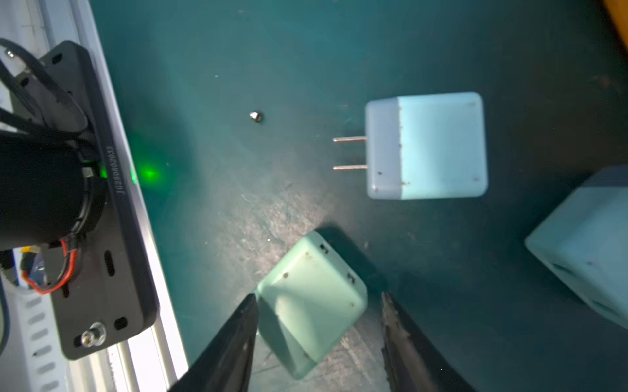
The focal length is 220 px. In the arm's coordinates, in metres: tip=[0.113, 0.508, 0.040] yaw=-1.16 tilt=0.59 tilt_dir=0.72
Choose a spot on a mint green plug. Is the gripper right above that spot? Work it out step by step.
Mint green plug: pixel (311, 302)
Spot straight below the gripper: (325, 314)
Offset right in the image ≈ -0.005 m
Offset up in the image ≈ 0.006 m
Image right, in the arm's axes = (cos(yaw), sin(yaw)) = (cos(-1.16), sin(-1.16)) = (0.399, -0.917)
Image up, in the arm's axes = (-sin(yaw), cos(yaw)) = (0.917, 0.399)
Move = offset right × image right + offset up × image up = -0.005 × (0.399, -0.917) + 0.006 × (0.917, 0.399) = (0.004, 0.007) m
Target = tip + move = (0.113, 0.508) + (0.004, 0.007) = (0.117, 0.515) m
Length of the move = √(0.004² + 0.007²) = 0.008 m
Lined up (within 0.02 m)? 0.008 < 0.02, so yes
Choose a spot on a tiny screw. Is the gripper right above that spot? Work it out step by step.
Tiny screw: pixel (256, 116)
Spot straight below the gripper: (325, 314)
Offset right in the image ≈ -0.046 m
Offset up in the image ≈ 0.094 m
Image right, in the arm's axes = (cos(yaw), sin(yaw)) = (cos(-1.16), sin(-1.16)) = (0.399, -0.917)
Image up, in the arm's axes = (-sin(yaw), cos(yaw)) = (0.917, 0.399)
Move = offset right × image right + offset up × image up = -0.046 × (0.399, -0.917) + 0.094 × (0.917, 0.399) = (0.068, 0.080) m
Target = tip + move = (0.113, 0.508) + (0.068, 0.080) = (0.181, 0.588) m
Length of the move = √(0.068² + 0.080²) = 0.105 m
Lined up (within 0.02 m)? 0.105 ≥ 0.02, so no
